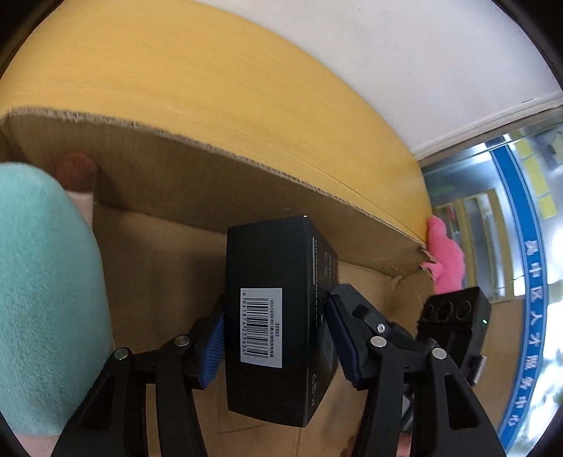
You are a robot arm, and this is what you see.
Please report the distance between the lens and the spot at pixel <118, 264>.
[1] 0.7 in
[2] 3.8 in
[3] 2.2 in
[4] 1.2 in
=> [2] 3.8 in
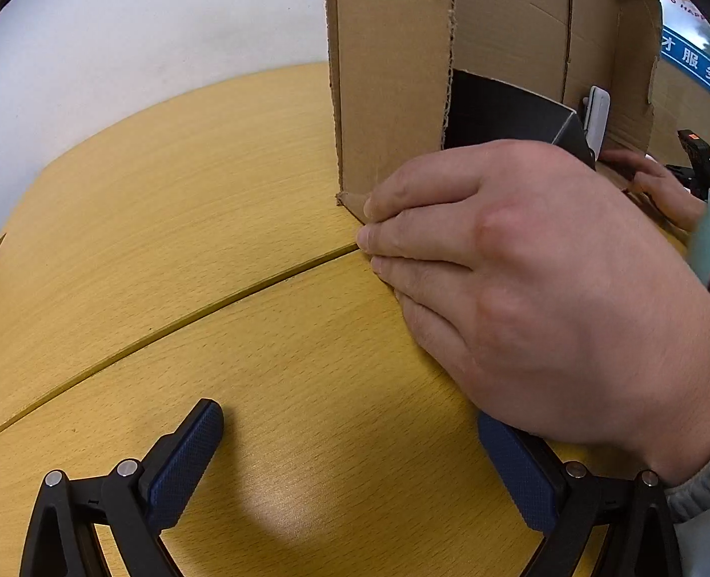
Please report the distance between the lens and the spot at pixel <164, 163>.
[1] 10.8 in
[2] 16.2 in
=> [1] 10.8 in
